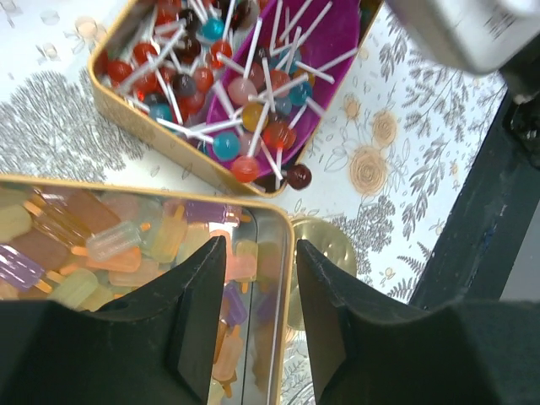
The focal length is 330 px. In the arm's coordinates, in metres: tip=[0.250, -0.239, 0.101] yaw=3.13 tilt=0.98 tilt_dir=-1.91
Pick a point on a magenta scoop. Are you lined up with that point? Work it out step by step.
Magenta scoop: pixel (334, 37)
Where the gripper would land if it went straight down: (209, 235)
Gap right in the picture ≈ 0.062 m
Gap up in the picture ≈ 0.125 m
Picture right, in the arm's axes = (cos(yaw), sin(yaw)) = (cos(3.13), sin(3.13)) = (-1.000, 0.012)
Picture up, in the arm's axes = (-sin(yaw), cos(yaw)) = (-0.012, -1.000)
Move = gap right * picture right + gap up * picture up = 0.062 * (-1.000, 0.012) + 0.125 * (-0.012, -1.000) = (-0.064, -0.124) m
Target = tip + move = (0.250, -0.239) + (-0.064, -0.124) = (0.186, -0.363) m
Length of the move = sqrt((-0.064)^2 + (-0.124)^2) = 0.140 m
Lined up (within 0.02 m)? 0.140 >= 0.02, so no
